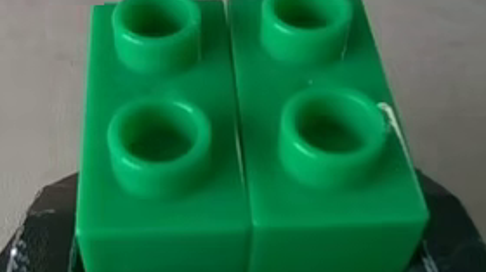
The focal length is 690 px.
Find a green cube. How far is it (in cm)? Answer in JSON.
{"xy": [162, 229], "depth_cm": 6.5}
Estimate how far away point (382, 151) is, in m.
0.067
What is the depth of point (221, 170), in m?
0.069
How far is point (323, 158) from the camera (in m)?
0.065
